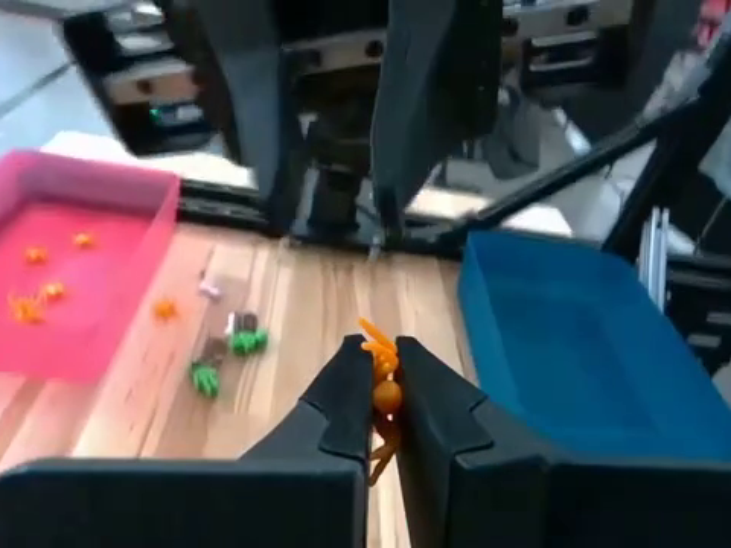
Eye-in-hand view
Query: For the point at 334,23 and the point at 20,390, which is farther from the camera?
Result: the point at 20,390
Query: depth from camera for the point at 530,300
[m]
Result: ~0.594 m
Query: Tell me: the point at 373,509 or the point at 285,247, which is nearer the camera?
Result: the point at 373,509
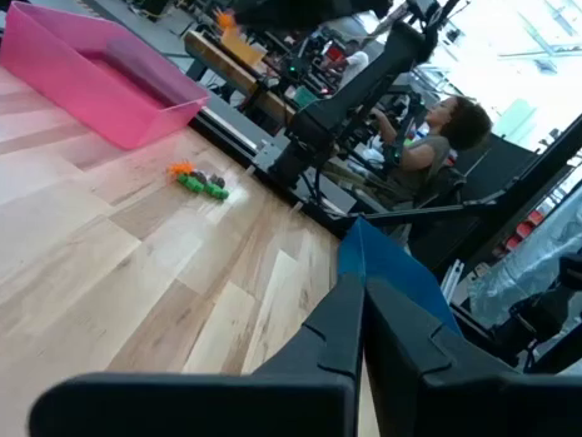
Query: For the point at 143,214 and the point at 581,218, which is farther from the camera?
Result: the point at 581,218
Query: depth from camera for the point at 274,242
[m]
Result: ~0.583 m
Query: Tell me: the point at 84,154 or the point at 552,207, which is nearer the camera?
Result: the point at 84,154
